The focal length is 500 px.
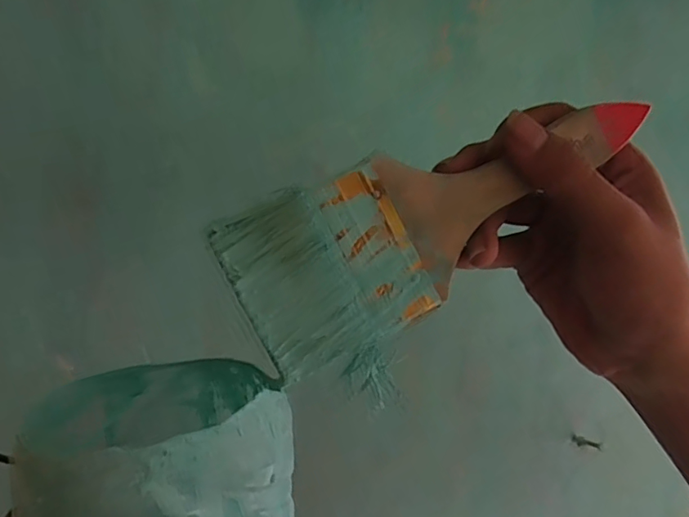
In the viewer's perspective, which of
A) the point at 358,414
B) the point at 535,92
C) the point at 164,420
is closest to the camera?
the point at 164,420

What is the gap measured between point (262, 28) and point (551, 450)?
0.42m

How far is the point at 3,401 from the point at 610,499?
0.50 m

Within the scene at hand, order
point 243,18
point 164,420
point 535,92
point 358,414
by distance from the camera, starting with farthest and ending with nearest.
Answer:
1. point 358,414
2. point 535,92
3. point 243,18
4. point 164,420

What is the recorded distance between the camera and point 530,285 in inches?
10.34

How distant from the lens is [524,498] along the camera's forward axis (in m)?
0.46

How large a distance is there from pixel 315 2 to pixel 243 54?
62 mm

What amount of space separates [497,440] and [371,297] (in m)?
0.31

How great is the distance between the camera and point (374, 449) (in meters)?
0.43

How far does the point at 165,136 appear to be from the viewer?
0.34 meters

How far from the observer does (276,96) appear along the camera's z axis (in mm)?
354

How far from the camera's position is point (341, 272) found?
199mm

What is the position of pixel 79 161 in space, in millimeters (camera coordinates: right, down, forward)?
(-181, -66, 343)

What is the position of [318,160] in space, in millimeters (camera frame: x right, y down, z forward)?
(-19, -70, 363)

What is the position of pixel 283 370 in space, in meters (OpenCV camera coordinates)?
(-0.024, 0.043, 0.194)

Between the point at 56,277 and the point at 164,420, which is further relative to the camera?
the point at 56,277

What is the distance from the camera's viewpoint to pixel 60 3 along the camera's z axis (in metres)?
0.32

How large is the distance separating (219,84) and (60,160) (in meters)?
0.12

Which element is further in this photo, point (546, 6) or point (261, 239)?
point (546, 6)

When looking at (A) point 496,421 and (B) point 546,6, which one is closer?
(B) point 546,6

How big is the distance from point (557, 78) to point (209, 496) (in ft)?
1.23

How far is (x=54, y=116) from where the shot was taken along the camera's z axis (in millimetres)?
335

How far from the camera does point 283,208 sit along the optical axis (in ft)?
0.65
